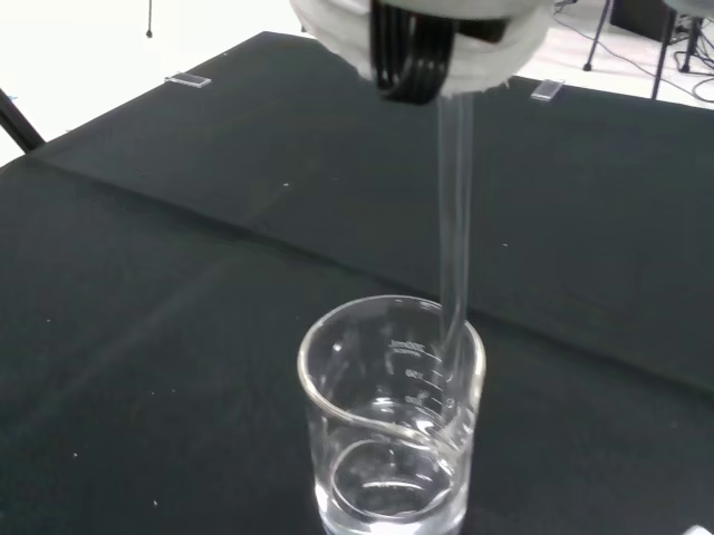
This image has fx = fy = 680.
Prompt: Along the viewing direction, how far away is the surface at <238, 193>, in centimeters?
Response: About 52.3 centimeters

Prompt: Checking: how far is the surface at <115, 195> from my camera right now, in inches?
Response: About 20.7 inches

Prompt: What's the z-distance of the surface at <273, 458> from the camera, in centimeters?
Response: About 33.1 centimeters

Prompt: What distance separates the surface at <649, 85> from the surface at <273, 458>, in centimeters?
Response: About 244.2 centimeters

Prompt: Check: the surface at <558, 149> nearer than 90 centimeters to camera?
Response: Yes

